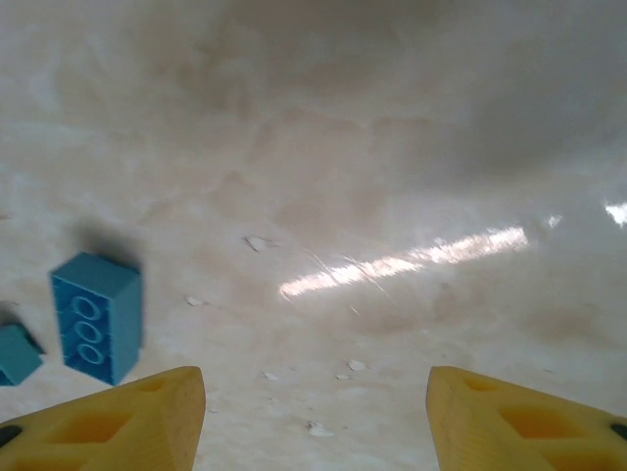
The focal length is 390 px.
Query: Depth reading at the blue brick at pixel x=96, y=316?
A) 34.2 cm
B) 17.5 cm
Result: B) 17.5 cm
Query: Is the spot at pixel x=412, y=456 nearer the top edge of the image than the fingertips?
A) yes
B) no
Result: B) no
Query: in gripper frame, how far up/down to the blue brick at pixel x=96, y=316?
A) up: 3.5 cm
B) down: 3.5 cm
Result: B) down: 3.5 cm
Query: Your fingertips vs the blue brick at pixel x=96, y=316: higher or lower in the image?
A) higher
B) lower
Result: B) lower
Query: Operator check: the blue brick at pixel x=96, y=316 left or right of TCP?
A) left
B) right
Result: A) left
